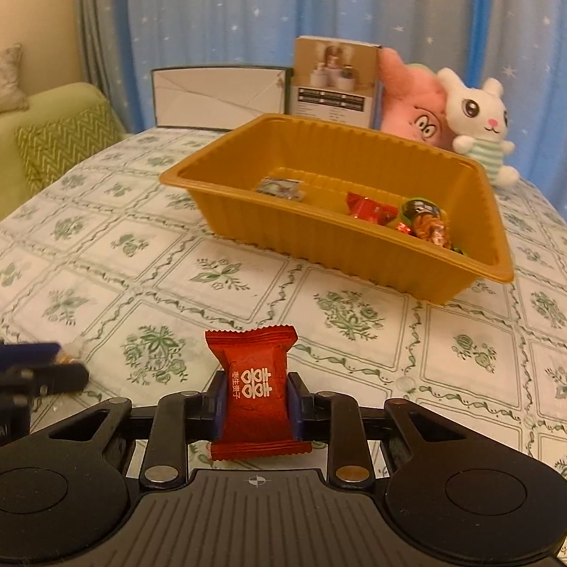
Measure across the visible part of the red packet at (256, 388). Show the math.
Physical size ≈ 5.5 cm
Edge pixels: (252, 330), (261, 456)
Size in the image = √((261 - 252)² + (456 - 330)²) = 126 px
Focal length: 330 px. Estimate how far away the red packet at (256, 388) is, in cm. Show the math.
Distance = focal length × physical size / size in the image = 330 × 5.5 / 126 = 14.4 cm
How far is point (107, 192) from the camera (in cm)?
37.0
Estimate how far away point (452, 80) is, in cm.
34.4
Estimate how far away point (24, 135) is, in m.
0.869
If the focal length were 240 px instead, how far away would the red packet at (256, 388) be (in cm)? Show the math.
Distance = focal length × physical size / size in the image = 240 × 5.5 / 126 = 10.5 cm
